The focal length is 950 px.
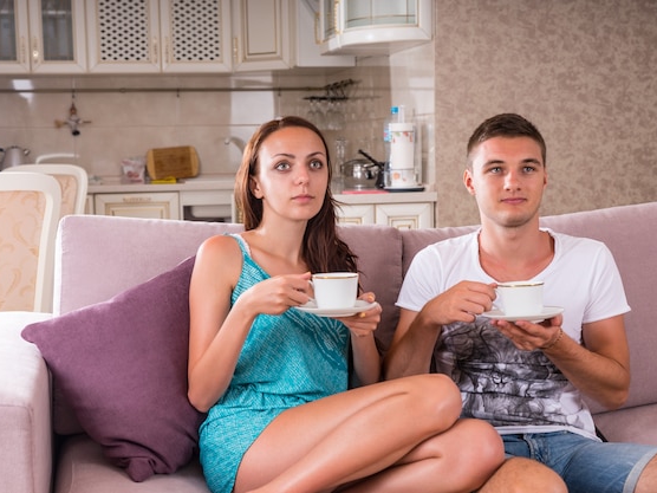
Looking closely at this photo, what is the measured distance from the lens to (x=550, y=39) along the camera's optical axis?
14.3ft

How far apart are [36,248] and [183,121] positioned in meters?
2.85

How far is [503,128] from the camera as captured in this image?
6.68 feet

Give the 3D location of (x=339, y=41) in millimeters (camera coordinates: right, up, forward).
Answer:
(55, 1000, 4669)

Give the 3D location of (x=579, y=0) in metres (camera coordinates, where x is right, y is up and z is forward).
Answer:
(1.15, 1.12, 4.38)

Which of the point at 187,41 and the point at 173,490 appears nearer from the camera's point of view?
the point at 173,490

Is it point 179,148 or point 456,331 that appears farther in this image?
point 179,148

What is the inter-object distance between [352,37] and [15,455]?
10.9 feet

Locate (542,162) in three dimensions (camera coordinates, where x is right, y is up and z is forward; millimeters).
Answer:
(459, 180, 2050)

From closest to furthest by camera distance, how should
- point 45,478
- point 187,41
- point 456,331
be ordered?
point 45,478 → point 456,331 → point 187,41

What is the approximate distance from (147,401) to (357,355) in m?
0.44

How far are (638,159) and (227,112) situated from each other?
8.71 ft

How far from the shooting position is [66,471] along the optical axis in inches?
72.2

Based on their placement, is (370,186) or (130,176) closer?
(370,186)

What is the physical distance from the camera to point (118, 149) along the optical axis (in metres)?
5.93

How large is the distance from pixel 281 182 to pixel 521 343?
1.89 ft

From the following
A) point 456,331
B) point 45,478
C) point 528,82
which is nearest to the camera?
point 45,478

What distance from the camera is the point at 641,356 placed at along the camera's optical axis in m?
2.25

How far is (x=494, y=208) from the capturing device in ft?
6.54

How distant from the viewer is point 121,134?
5.93 meters

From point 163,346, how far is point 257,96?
4.40m

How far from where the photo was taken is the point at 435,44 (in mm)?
4267

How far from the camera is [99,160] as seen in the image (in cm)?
592
